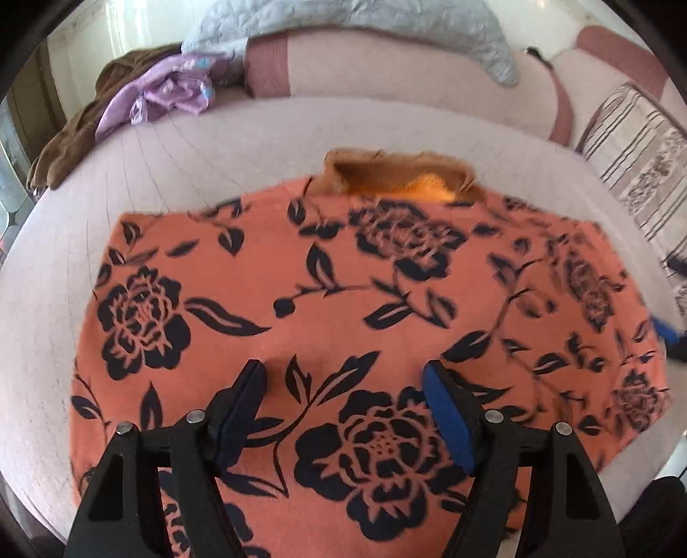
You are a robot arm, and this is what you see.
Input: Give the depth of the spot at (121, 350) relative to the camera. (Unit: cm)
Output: Looks like 11 cm.
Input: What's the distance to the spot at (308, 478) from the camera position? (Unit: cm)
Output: I'd estimate 9 cm.
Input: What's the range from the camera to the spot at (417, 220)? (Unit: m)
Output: Approximately 0.17 m.
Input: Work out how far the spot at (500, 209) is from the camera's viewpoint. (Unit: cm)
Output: The spot at (500, 209) sits about 19 cm away.
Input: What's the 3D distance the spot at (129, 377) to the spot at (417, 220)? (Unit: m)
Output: My estimate is 0.20 m.
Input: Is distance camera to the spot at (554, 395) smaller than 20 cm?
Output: Yep
